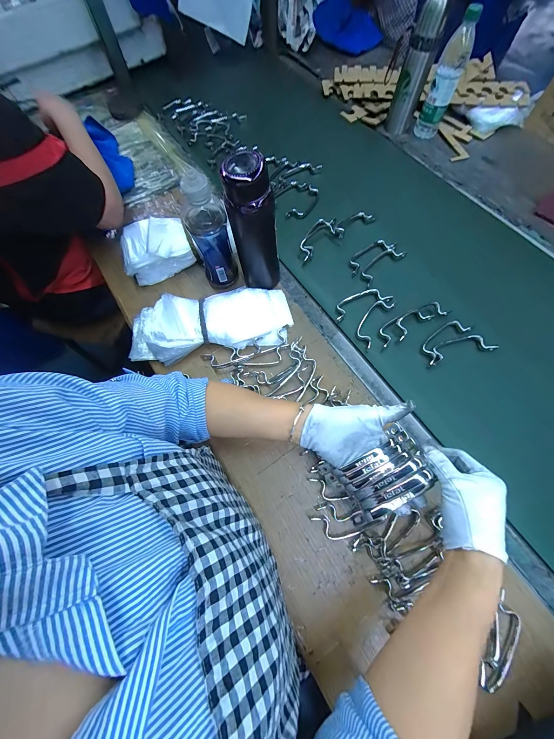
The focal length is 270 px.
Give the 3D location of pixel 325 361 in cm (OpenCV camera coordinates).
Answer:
(9.4, -1.6, 51.5)

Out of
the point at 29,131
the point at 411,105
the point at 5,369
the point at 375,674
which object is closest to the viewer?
the point at 375,674

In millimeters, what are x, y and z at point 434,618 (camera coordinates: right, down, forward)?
(160, 253, 272)

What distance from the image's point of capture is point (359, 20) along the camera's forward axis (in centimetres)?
97.2

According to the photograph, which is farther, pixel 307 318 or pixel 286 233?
pixel 286 233

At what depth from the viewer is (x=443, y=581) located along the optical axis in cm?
28.5

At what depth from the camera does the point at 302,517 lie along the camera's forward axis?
16.66 inches

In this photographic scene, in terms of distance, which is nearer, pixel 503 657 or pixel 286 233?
pixel 503 657

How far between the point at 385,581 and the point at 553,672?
22.6 centimetres

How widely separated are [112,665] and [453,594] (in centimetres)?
30.4

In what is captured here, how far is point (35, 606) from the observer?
138 millimetres

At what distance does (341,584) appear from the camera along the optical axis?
388mm

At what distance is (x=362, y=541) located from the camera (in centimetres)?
40.2

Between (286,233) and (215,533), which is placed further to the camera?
(286,233)

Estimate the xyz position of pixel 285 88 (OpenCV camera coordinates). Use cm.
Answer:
(3.1, -102.7, 97.8)

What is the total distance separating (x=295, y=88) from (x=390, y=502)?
1.334 m

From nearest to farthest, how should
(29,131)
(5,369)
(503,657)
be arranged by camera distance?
(503,657), (29,131), (5,369)

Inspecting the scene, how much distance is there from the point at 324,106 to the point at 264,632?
1241mm

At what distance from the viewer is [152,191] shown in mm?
704

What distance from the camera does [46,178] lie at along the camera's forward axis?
474 millimetres

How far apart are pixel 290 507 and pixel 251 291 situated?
1.290 feet

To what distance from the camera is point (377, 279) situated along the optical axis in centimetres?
56.8

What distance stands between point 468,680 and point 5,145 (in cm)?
93.5
